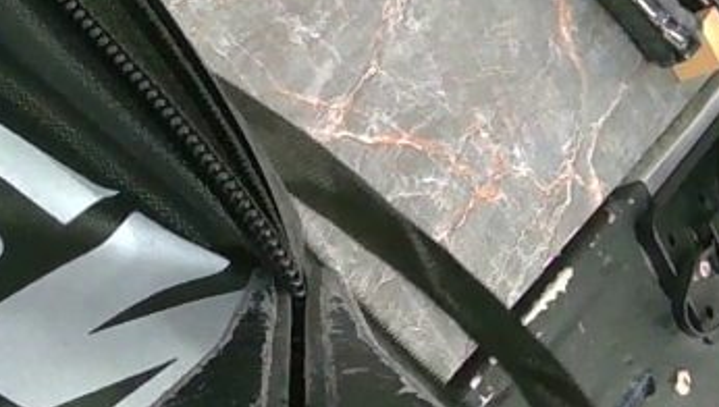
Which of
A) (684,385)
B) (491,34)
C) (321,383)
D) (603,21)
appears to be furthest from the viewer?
(603,21)

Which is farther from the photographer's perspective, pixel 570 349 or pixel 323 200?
pixel 570 349

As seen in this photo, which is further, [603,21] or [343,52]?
[603,21]

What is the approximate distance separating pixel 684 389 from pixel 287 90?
0.234 metres

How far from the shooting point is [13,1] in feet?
0.482

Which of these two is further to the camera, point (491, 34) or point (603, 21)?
point (603, 21)

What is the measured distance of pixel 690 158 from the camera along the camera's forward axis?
1.487 feet

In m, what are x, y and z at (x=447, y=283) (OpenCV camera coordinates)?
(0.032, 0.029, 0.332)

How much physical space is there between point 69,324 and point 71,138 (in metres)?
0.035

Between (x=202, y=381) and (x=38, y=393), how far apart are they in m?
0.083

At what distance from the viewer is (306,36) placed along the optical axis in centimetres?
31.2

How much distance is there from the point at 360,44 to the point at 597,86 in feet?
0.485

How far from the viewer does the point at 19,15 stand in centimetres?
14.8

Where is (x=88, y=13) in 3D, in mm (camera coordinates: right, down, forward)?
(-45, -31, 145)

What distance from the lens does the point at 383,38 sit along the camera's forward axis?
33.7 centimetres

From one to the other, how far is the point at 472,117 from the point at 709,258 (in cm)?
15.0

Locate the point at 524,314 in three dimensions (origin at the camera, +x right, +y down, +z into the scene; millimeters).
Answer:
(64, 43, 357)

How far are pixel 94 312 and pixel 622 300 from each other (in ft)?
0.939

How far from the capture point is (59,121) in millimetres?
155

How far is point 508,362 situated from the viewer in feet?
1.124

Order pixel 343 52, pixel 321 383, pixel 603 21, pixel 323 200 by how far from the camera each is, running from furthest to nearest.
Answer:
1. pixel 603 21
2. pixel 343 52
3. pixel 323 200
4. pixel 321 383

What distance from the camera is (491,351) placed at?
1.111ft

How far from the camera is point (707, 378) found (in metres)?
0.428
